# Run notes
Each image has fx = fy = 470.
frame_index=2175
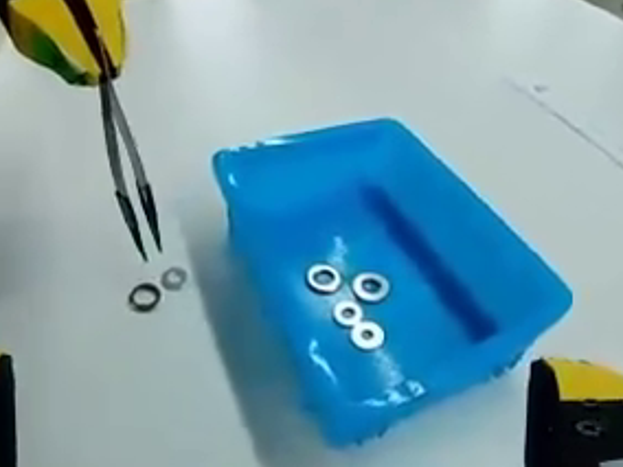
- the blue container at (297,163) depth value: 275mm
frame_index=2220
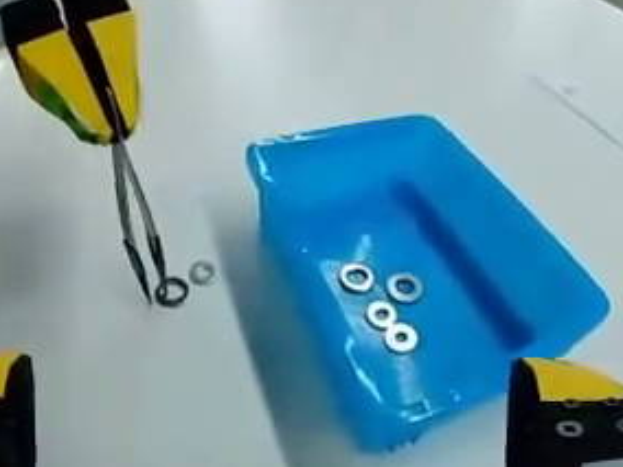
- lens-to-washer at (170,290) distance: 236mm
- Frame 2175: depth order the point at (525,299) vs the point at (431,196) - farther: the point at (431,196)
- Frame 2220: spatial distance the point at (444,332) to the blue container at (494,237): 58mm
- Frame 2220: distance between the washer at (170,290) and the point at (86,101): 119mm
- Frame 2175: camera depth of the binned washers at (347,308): 238mm
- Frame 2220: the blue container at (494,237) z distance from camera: 238mm
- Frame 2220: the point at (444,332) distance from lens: 225mm
